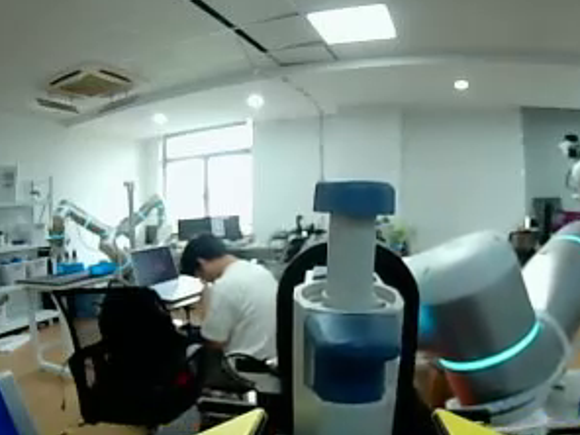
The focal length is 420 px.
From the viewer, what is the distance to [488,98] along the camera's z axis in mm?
4496

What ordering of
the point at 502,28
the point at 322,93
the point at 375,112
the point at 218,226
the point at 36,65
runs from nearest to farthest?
the point at 502,28
the point at 36,65
the point at 322,93
the point at 375,112
the point at 218,226

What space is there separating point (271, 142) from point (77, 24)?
3.456 meters

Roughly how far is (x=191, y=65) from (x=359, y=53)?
5.231ft

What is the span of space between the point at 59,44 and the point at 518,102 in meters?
5.002

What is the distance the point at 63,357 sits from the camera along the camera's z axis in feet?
10.399

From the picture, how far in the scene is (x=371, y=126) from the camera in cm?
525.6

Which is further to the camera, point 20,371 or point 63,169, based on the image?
point 63,169

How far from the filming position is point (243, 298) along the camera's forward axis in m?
1.798

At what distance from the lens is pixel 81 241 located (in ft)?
12.898

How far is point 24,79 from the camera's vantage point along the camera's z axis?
3320 mm

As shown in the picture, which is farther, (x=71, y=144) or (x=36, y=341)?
(x=71, y=144)

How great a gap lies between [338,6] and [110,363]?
2.641 metres

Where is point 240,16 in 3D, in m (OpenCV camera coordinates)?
(-0.406, -1.492, 2.829)

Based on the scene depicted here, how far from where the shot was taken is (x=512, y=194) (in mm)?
4711

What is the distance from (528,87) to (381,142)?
2004 millimetres

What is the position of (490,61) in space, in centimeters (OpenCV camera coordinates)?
(175.4, -146.1, 326.8)

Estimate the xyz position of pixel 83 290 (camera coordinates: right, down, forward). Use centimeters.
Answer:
(-74.5, 24.1, 134.1)

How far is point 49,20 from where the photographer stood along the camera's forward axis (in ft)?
7.781

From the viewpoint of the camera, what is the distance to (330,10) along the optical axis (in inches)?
107.05

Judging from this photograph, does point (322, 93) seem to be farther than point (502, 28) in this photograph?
Yes

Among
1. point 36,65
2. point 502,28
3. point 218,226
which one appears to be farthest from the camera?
point 218,226

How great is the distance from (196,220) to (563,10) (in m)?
5.138
